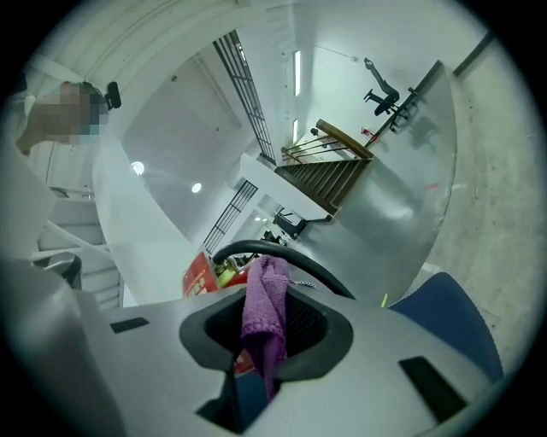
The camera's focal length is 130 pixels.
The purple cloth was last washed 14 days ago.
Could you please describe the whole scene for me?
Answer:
This is a tilted fisheye view of a bright indoor space with pale walls, a smooth grey floor and a short staircase with railings. In the foreground is a pale grey surface with a dark-rimmed opening and a purple cloth, with some red items behind it. A person with a blurred face is at the left edge.
dist point (195,147) to the point @ (199,276)? Answer in cm. Answer in JSON.
Answer:
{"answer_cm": 575}
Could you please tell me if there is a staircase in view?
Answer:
Yes, there is a staircase in view.
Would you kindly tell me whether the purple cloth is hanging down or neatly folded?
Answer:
The purple cloth is hanging down.
hey which is further back, the purple cloth @ (267,306) or the point @ (199,276)
Answer in JSON.
Answer:
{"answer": "point @ (199,276)"}
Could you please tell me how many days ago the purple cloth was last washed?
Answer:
14 days ago.
What's the range from the camera to point (313,227)? Answer in cm. Answer in JSON.
Answer:
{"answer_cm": 292}
Can you tell how far point (195,147) is from the camera? Answer in cm. Answer in JSON.
Answer:
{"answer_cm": 420}
